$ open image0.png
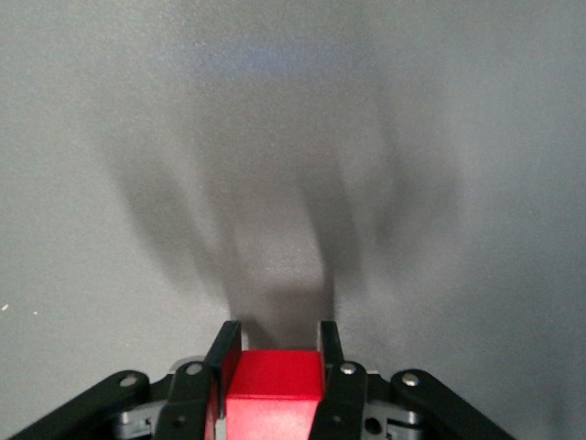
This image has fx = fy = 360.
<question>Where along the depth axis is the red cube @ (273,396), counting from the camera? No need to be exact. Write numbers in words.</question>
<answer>one hundred eighteen millimetres</answer>
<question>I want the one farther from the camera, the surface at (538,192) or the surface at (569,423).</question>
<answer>the surface at (569,423)</answer>
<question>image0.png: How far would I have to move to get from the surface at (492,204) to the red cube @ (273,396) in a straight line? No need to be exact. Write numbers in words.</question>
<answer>one hundred eighteen millimetres</answer>
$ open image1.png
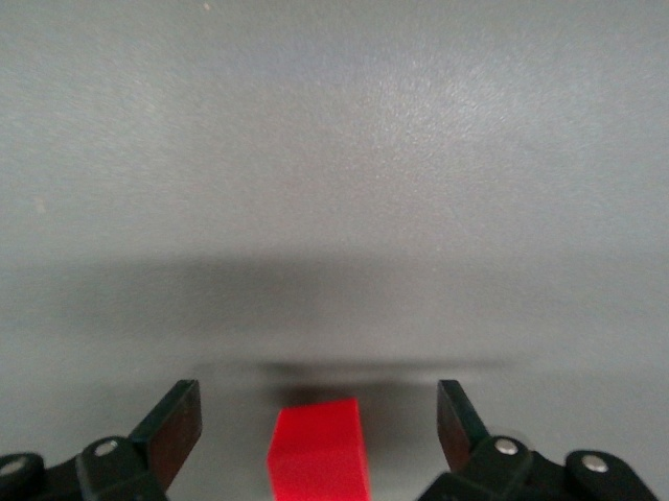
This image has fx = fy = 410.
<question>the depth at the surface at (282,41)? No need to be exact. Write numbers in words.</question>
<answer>one hundred sixty millimetres</answer>
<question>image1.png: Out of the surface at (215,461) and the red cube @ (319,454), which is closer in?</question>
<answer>the red cube @ (319,454)</answer>
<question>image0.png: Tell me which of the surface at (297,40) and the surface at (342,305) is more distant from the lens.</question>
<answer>the surface at (342,305)</answer>
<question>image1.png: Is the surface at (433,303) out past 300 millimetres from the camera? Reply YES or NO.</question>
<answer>NO</answer>
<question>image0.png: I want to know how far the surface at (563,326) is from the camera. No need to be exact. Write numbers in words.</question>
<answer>one hundred seventy millimetres</answer>
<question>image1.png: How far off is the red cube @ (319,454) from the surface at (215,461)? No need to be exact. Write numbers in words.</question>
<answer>sixty-nine millimetres</answer>
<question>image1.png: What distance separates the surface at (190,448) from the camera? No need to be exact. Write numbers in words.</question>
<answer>one hundred forty-two millimetres</answer>
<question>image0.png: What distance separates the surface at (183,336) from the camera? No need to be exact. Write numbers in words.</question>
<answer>one hundred sixty-four millimetres</answer>
